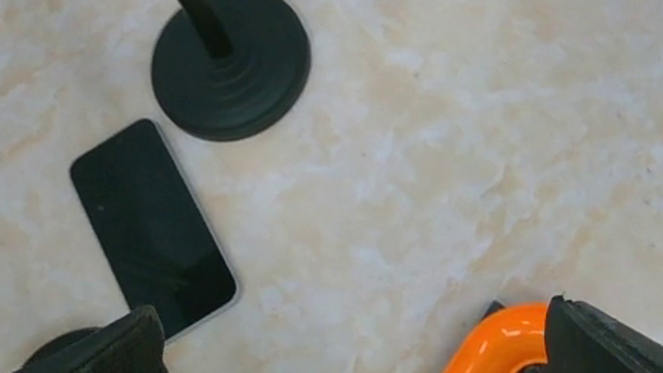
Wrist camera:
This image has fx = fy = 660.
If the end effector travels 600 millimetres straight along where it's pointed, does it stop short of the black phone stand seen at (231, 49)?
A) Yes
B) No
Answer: B
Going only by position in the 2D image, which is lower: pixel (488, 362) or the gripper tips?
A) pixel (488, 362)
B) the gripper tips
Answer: A
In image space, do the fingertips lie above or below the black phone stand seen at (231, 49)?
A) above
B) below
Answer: B
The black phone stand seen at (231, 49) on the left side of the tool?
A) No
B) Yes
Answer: B
